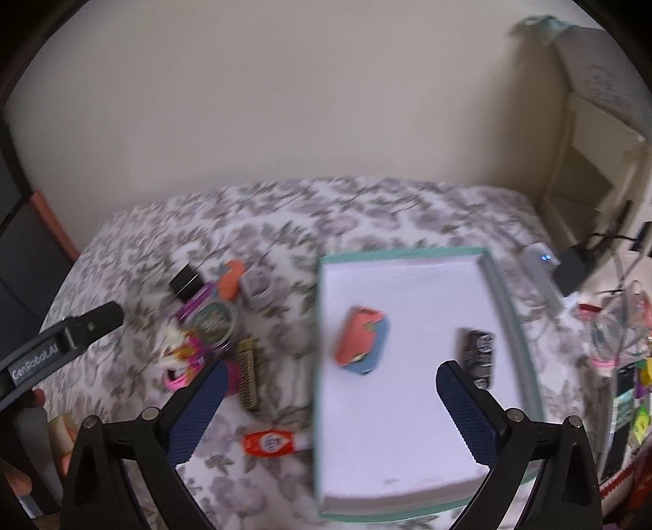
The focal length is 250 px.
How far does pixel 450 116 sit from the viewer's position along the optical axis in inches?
13.96

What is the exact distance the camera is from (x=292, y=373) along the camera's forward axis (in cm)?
26.1

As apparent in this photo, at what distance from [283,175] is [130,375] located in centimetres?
48.9

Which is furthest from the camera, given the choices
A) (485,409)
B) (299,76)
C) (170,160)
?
(170,160)

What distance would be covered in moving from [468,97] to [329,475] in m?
0.605

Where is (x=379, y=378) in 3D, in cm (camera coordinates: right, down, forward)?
(5.0, 9.4, 24.5)

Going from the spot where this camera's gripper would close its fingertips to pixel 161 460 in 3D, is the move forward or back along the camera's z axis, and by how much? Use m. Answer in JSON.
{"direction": "back", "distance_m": 0.086}

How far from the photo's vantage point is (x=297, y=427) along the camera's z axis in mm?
225

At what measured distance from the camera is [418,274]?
0.315 m

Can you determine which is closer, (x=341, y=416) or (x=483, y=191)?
(x=341, y=416)

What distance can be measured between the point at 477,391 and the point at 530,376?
21.1 cm

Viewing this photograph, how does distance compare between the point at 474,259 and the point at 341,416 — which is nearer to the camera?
the point at 341,416

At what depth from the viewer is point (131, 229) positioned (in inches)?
20.64

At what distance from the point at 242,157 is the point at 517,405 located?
647 mm

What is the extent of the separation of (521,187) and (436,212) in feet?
0.917

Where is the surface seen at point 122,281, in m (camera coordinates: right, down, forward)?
(-0.440, -0.012, 0.397)

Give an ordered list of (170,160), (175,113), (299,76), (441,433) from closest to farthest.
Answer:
(441,433) → (299,76) → (175,113) → (170,160)

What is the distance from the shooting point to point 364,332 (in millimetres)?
256

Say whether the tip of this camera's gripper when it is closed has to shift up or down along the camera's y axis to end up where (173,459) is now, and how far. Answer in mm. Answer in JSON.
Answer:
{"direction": "down", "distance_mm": 18}

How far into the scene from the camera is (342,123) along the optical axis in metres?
0.408

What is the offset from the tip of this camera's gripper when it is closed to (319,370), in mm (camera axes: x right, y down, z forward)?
(-12, 44, 105)

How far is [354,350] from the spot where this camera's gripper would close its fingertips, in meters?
0.122

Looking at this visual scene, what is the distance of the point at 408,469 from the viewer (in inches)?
7.20

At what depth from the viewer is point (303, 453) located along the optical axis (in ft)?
0.683

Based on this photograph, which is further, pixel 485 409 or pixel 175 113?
pixel 175 113

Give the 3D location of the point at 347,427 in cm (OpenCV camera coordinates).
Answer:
(1.6, 13.6, 21.8)

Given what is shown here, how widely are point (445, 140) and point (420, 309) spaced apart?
0.353 m
